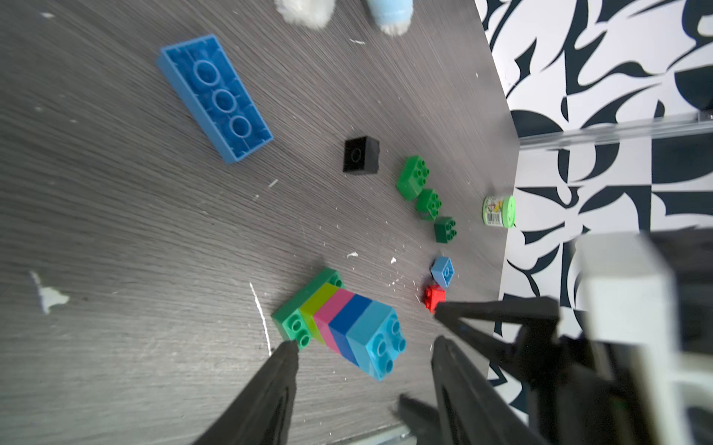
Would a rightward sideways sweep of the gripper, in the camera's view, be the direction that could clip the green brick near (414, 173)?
yes
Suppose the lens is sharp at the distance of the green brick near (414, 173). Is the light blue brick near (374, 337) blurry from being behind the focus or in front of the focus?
in front of the focus
